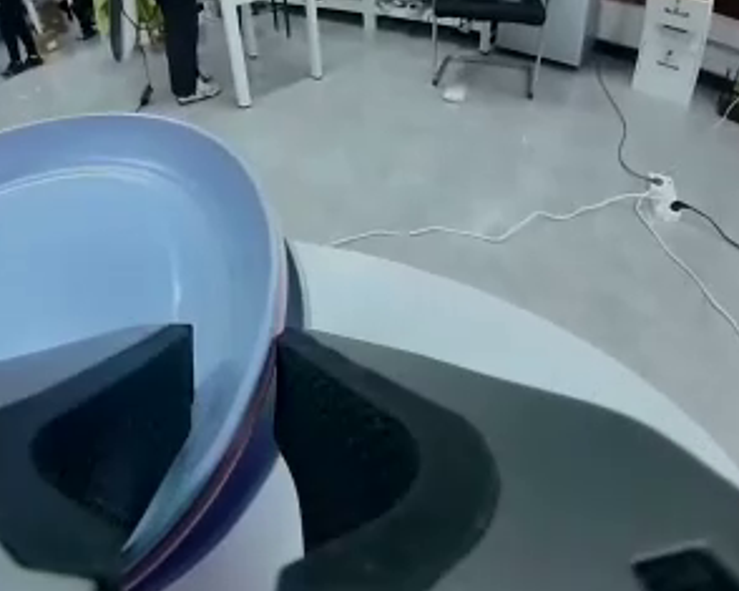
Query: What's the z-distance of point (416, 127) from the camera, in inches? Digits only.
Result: 58.8
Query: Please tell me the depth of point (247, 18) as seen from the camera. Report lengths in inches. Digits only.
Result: 76.9
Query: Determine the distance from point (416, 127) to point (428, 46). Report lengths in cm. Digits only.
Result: 108.2
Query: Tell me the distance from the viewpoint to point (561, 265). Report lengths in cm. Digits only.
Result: 107.2
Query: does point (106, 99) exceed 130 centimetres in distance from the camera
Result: yep
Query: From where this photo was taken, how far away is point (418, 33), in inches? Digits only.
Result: 90.7
